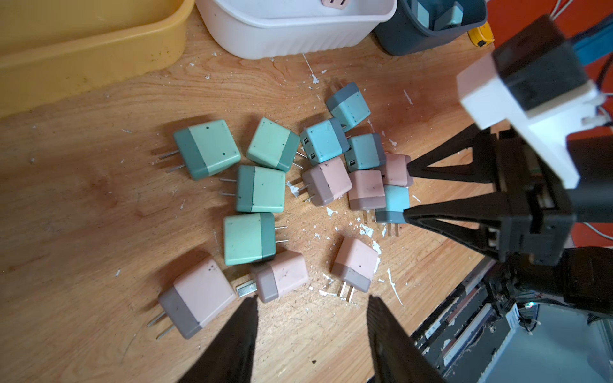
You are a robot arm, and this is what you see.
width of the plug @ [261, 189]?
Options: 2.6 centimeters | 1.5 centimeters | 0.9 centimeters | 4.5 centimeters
4.5 centimeters
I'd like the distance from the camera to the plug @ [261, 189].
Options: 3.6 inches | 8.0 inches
8.0 inches
